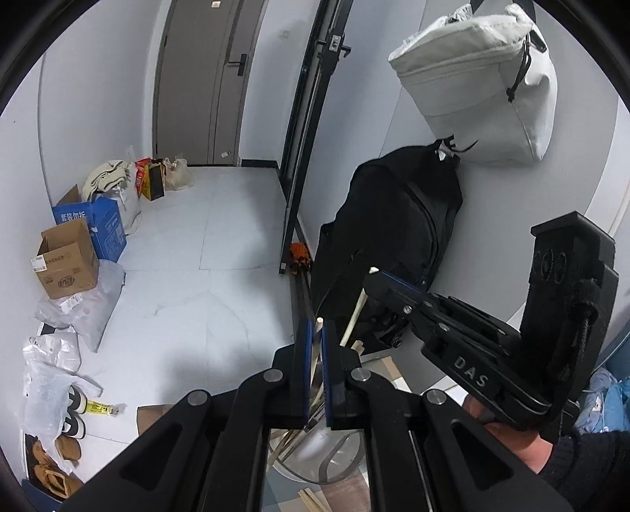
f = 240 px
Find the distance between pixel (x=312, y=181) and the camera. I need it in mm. 1203mm
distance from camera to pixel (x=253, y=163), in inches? 85.3in
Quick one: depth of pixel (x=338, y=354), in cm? 8.9cm
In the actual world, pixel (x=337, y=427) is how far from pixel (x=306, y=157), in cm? 82.8cm
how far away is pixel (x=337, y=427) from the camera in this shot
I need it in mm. 60mm
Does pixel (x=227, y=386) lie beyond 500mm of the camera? Yes
